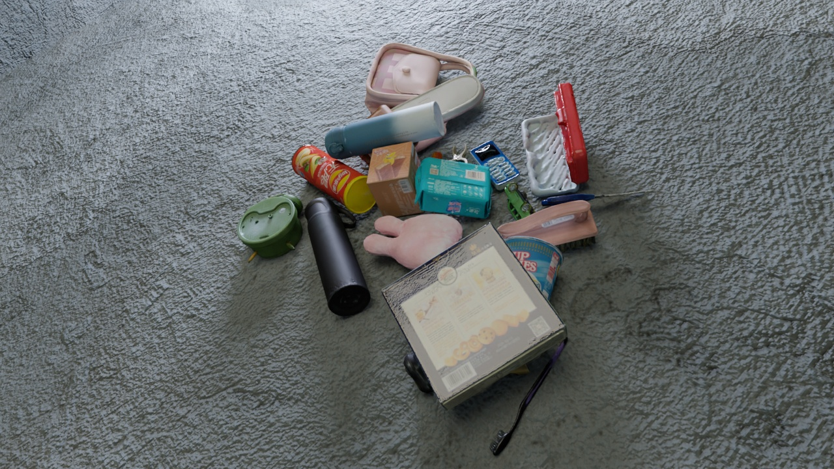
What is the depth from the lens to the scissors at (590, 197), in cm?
93.6
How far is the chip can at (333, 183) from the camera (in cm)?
114.5
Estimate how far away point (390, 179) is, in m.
1.034
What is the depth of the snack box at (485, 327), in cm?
78.1
